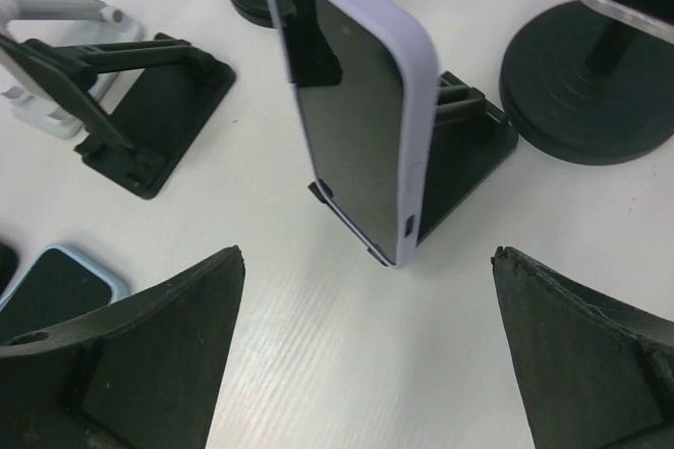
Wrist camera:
Which side should I shove the round-based pole stand located at column 598, row 81 from, left or right, so it slides out of the frame across the closer side edge?
Answer:
Left.
Which side edge, left or right, could the round-based pole stand located at column 598, row 81 reach only after the longer sideways trip?
Answer:
Left.
